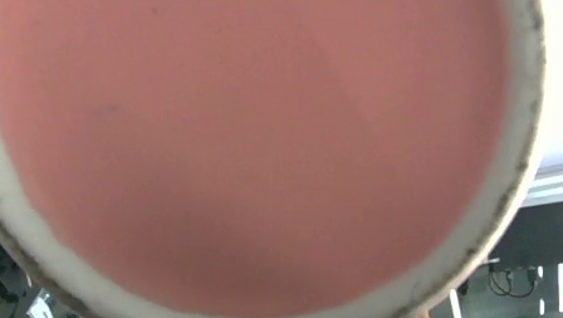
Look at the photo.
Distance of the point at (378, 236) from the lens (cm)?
6.8 centimetres
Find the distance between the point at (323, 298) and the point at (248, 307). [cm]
1.0 centimetres
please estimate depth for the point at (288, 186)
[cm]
6.7 centimetres
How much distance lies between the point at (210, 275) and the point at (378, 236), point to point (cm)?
2.2 centimetres
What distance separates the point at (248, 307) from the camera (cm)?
6.7 centimetres
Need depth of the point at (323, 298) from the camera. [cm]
6.7 centimetres
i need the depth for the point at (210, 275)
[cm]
6.8 centimetres
